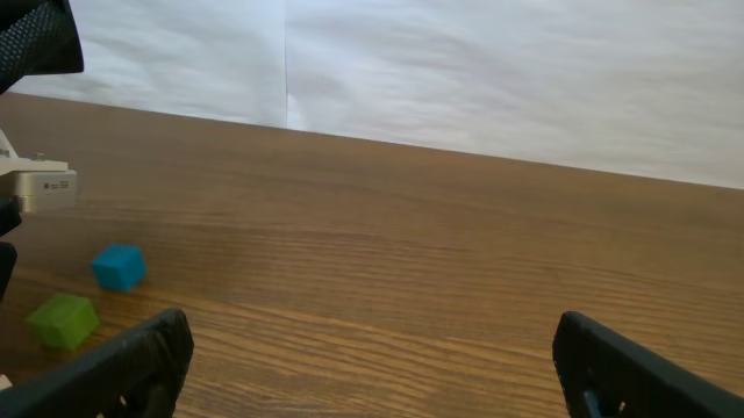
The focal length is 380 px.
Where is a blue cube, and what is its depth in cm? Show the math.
Pixel: (117, 265)
Opposite edges: (100, 284), (138, 251)
Span in the image = sqrt((138 - 100)^2 + (284 - 251)^2) = 50 px
Physical span: about 4.1 cm
Distance from the camera = focal length * physical span / span in the image = 380 * 4.1 / 50 = 31.2 cm
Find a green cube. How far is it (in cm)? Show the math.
Pixel: (63, 321)
Opposite edges: (46, 302), (83, 339)
Span in the image = sqrt((83 - 46)^2 + (339 - 302)^2) = 52 px
Physical span: about 3.6 cm
Distance from the camera = focal length * physical span / span in the image = 380 * 3.6 / 52 = 26.3 cm
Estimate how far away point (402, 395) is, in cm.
26.2
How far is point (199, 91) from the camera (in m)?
0.635
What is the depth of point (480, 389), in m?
0.270
